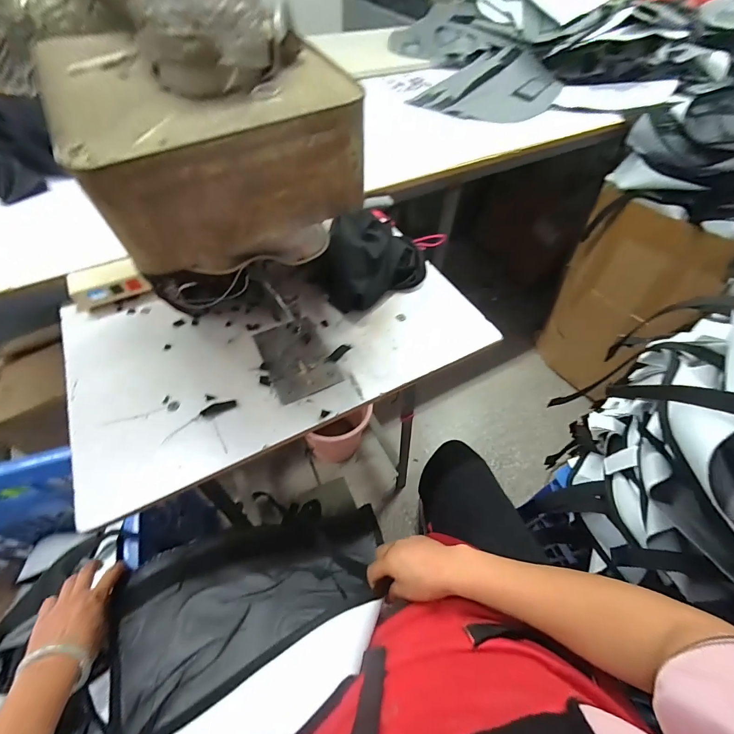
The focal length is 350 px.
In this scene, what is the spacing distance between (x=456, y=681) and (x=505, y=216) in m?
1.523

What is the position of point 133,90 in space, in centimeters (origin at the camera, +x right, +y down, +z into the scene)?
(-19.5, -23.1, 29.8)

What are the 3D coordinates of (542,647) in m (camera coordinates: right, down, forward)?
(0.173, 0.277, 0.346)

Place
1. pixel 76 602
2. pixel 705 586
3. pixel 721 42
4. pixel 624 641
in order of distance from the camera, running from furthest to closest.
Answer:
1. pixel 721 42
2. pixel 76 602
3. pixel 705 586
4. pixel 624 641

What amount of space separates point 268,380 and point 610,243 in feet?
3.326

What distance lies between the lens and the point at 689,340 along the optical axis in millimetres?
492

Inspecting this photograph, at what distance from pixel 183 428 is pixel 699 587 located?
654mm

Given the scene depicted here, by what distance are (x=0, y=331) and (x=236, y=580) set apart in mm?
1092

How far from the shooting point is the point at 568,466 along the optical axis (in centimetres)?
69.7

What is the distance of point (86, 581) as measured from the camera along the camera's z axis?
18.81 inches

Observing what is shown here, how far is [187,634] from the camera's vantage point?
1.449ft

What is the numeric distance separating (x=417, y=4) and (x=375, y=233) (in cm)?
180.3

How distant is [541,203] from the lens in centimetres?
131.7

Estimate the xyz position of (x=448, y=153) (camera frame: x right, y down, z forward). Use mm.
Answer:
(234, -613, 1018)

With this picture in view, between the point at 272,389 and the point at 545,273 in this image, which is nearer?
the point at 272,389

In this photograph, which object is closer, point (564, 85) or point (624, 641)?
point (624, 641)

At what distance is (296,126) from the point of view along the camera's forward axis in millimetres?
280

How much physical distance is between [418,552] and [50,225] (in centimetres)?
135.6

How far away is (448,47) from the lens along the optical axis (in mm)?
1130

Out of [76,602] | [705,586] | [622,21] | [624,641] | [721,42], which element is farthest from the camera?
[721,42]

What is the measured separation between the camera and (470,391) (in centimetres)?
128.4

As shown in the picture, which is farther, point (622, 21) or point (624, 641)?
point (622, 21)

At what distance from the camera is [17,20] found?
33.1 centimetres
